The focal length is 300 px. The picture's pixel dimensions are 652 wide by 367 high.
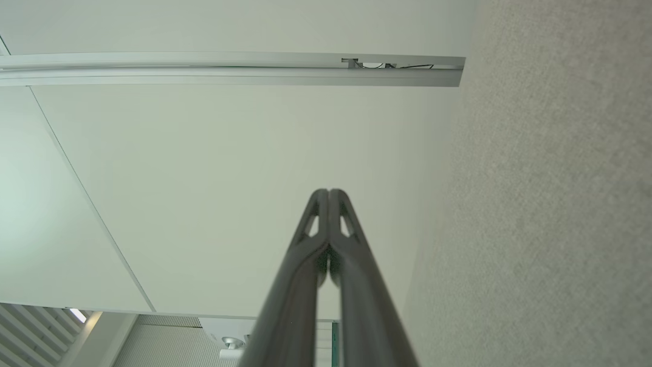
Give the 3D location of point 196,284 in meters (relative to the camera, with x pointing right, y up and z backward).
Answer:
(-0.482, -0.373, -1.108)

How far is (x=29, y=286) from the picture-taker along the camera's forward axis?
110.3cm

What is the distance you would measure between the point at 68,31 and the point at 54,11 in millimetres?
41

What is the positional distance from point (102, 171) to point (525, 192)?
96.8cm

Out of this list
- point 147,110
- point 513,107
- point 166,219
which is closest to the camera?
point 513,107

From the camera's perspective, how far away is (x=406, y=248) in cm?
93.8

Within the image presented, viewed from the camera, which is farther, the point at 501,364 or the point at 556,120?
the point at 501,364

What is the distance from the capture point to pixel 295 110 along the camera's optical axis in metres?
0.685

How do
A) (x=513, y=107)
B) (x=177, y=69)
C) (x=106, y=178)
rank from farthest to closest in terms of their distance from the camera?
(x=106, y=178)
(x=177, y=69)
(x=513, y=107)

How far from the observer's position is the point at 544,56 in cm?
18.9

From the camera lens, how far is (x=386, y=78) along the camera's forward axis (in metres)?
0.637

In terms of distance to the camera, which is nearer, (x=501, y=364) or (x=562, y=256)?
(x=562, y=256)

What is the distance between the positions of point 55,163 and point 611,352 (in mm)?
1109

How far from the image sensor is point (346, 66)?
24.78 inches

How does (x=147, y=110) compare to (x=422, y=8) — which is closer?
(x=422, y=8)

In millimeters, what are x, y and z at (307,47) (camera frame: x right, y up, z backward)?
(-39, 278, -605)

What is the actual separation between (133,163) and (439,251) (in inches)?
31.13

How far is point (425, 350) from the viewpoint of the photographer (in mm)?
422

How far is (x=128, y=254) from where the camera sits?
1.018 metres

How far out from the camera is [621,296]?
5.24 inches

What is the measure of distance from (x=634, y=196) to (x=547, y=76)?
0.095m

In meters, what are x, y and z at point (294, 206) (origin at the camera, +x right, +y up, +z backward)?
(-0.093, -0.067, -0.863)

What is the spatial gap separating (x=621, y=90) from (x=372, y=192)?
2.269 feet
